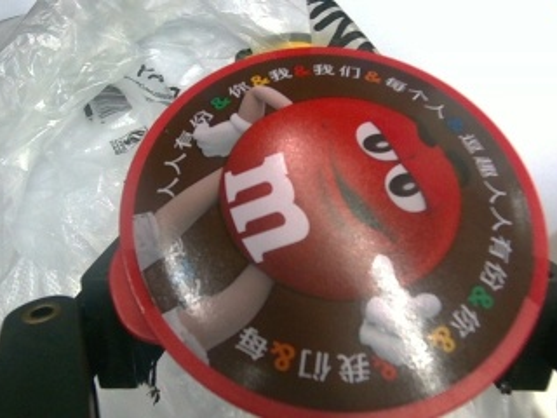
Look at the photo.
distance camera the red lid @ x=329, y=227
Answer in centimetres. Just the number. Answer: 5.2
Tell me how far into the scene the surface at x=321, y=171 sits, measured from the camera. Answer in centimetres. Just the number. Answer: 5.5
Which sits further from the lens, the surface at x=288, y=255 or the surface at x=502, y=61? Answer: surface at x=502, y=61
